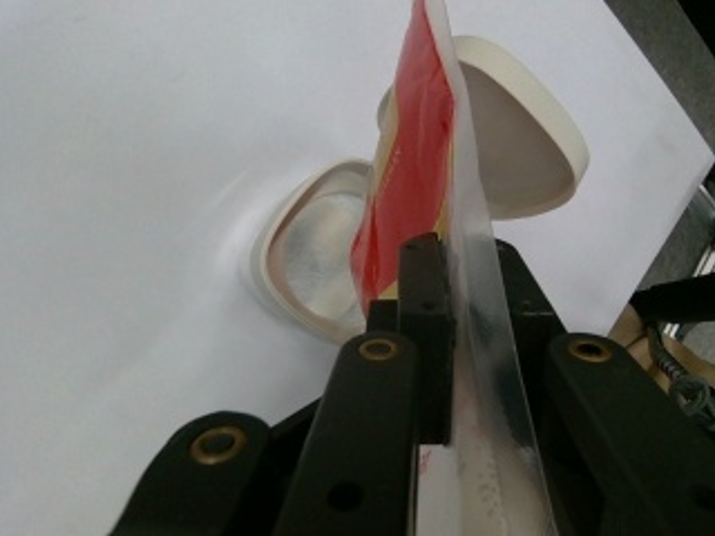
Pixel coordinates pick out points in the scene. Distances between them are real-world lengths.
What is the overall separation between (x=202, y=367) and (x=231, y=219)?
87mm

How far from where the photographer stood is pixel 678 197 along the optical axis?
1.324 feet

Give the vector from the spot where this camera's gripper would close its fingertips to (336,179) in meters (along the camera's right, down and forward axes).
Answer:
(-0.030, -0.041, 0.105)

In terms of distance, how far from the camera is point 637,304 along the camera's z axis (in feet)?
1.835

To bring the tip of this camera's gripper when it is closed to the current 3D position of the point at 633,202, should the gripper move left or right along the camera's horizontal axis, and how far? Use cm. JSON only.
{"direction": "right", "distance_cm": 21.3}

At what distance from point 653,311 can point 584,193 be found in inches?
10.38

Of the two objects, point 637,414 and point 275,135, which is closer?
point 637,414

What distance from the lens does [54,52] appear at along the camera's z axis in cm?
26.8

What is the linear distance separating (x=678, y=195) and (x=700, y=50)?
1.214m

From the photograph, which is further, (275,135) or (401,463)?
(275,135)

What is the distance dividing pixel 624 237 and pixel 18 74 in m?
0.419

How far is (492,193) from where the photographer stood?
19.2 centimetres

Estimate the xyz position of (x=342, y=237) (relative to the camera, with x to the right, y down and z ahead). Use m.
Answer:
(-0.008, -0.019, 0.313)

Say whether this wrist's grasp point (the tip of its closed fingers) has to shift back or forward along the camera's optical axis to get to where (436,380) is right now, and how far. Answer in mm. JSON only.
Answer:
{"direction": "back", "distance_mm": 27}

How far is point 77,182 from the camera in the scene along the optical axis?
0.885 ft

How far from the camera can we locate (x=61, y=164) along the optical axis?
0.879ft

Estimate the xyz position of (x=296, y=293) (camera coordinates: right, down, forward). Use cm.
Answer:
(-3.7, 1.6, 30.3)

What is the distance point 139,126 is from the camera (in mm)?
279

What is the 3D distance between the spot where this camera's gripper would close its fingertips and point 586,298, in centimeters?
31.1

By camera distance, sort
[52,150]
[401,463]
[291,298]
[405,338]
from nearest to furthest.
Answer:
[401,463], [405,338], [291,298], [52,150]

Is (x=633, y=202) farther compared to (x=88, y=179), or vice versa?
(x=633, y=202)

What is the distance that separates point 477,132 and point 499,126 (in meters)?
0.011

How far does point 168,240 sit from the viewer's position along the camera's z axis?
28.2 centimetres

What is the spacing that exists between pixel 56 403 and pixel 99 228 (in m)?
0.093

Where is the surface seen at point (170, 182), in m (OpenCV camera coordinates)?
(-0.104, -0.048, 0.284)

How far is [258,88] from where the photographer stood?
29.8 centimetres

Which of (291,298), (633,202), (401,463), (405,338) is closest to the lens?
(401,463)
